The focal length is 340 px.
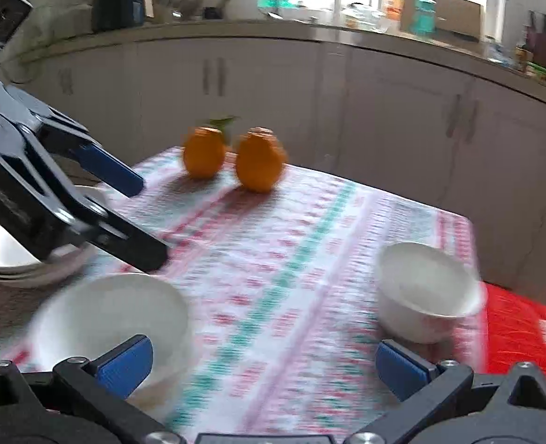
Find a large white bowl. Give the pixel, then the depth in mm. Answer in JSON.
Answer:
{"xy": [113, 318], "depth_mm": 232}

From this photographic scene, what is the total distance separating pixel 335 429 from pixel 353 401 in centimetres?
2.9

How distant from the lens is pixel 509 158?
885mm

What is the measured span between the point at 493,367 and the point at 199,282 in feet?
0.998

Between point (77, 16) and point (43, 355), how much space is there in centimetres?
174.7

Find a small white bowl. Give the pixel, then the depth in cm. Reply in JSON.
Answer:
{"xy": [426, 294], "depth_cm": 31.9}

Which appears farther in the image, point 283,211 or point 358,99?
point 358,99

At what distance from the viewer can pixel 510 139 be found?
33.85 inches

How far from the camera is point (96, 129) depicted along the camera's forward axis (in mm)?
1436

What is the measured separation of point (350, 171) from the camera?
3.689 ft

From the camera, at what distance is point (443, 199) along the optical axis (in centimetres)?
103.7

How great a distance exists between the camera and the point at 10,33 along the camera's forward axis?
133mm

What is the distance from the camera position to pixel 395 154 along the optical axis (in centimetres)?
104.0

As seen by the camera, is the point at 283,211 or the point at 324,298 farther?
the point at 283,211

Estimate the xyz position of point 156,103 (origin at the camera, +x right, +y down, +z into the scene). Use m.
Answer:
(-0.453, -0.475, 1.268)

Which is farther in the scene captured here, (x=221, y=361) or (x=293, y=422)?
(x=221, y=361)

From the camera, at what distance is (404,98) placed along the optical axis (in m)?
0.952

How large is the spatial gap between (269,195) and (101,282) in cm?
31.6

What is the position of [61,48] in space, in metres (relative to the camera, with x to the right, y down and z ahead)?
(-0.983, -0.857, 1.275)
